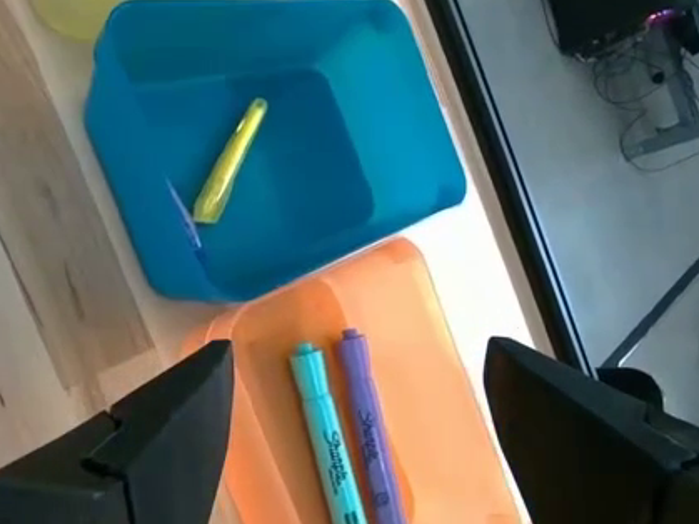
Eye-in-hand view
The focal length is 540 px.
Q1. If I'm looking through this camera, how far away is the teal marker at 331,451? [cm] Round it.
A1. Approximately 29 cm

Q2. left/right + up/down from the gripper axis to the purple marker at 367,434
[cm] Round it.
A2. 2 cm to the right / 14 cm down

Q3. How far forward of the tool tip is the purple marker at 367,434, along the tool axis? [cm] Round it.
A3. Approximately 16 cm

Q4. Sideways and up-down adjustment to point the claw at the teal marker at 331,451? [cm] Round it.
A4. 0 cm to the left / 14 cm down

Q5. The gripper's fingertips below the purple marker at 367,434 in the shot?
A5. No

